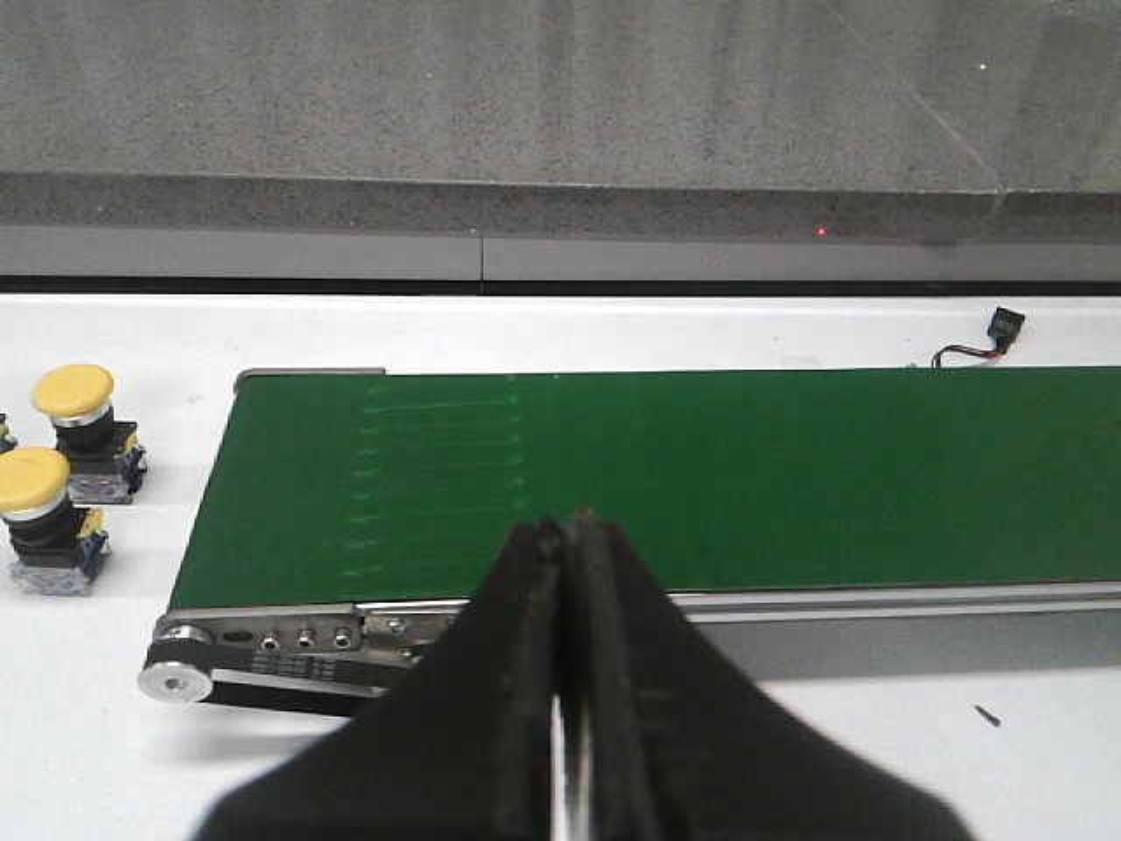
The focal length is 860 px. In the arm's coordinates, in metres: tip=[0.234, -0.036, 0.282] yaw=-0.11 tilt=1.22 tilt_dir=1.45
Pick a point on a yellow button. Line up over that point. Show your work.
Yellow button: pixel (76, 389)
Where the gripper would land: below the image
Error right in the image ≈ -0.228 m
Error up in the image ≈ 0.264 m
Image right, in the arm's axes = (cos(yaw), sin(yaw)) = (cos(-0.11), sin(-0.11)) = (0.994, -0.110)
Image up, in the arm's axes = (-sin(yaw), cos(yaw)) = (0.110, 0.994)
Move = error right × image right + error up × image up = -0.228 × (0.994, -0.110) + 0.264 × (0.110, 0.994) = (-0.198, 0.287) m
New position = tip + move = (0.234, -0.036) + (-0.198, 0.287) = (0.036, 0.251) m
Length of the move = √((-0.198)² + 0.287²) = 0.349 m
Lined up already (within 0.02 m)? 0.349 ≥ 0.02, so no
